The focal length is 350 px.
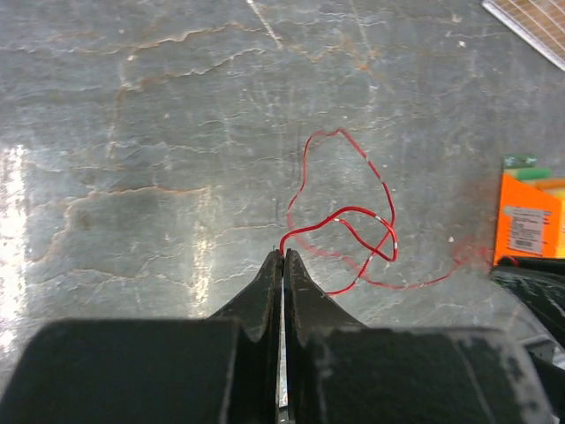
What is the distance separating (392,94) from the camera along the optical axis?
1.006 feet

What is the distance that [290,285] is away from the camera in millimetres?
101

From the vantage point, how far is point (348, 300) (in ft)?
1.044

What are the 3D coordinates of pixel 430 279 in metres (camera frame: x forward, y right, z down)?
(0.375, 0.155, 0.073)

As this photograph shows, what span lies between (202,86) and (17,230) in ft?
0.442

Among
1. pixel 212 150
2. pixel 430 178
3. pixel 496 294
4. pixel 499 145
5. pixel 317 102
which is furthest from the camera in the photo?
pixel 496 294

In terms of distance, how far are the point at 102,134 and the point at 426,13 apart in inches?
11.59

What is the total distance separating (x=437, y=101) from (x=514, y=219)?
0.595 ft

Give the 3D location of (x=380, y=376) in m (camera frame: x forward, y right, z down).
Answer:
(0.030, 0.008, 0.014)

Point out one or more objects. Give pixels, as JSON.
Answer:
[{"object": "red cable", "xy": [340, 211]}]

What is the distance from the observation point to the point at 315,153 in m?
0.275

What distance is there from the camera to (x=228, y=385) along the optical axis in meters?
0.032

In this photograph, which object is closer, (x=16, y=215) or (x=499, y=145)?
(x=16, y=215)

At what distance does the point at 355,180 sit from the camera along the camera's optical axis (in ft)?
0.984

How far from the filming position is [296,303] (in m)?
0.087

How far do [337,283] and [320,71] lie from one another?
17.7cm

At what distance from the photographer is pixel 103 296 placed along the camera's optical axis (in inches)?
8.38

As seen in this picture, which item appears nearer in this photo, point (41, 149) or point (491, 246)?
point (41, 149)
